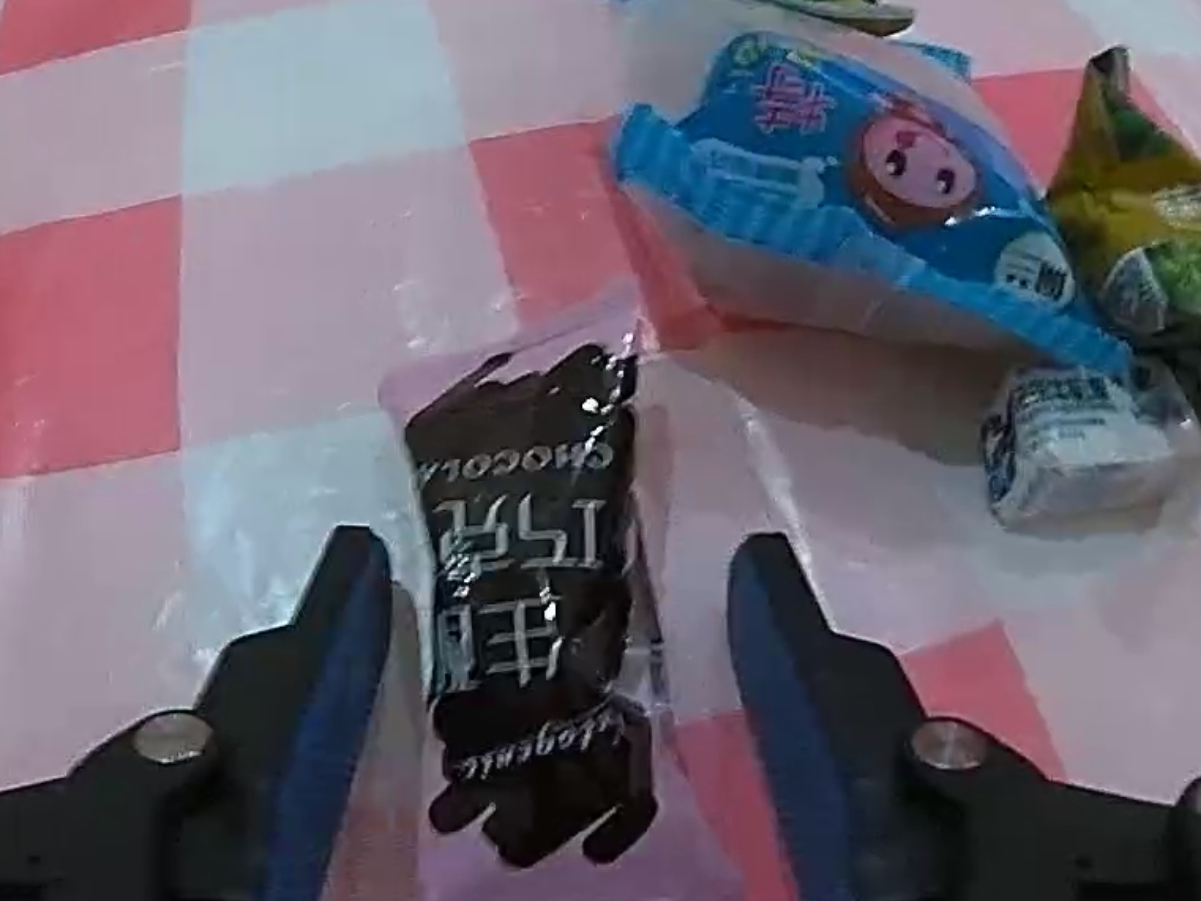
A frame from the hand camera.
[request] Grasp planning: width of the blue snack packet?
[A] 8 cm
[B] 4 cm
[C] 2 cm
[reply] B
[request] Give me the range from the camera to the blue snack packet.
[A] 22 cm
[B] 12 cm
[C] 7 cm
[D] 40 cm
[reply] B
